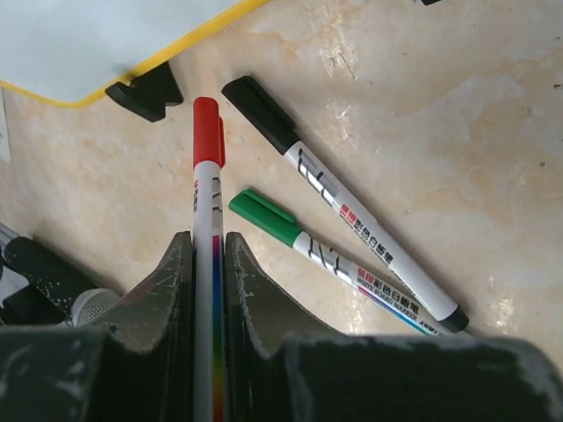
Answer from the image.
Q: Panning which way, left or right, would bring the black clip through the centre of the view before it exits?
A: left
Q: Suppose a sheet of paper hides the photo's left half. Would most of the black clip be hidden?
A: yes
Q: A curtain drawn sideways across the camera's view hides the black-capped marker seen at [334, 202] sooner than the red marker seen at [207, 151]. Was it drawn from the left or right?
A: right
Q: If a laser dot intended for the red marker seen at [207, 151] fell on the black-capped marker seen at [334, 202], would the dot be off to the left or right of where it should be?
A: right
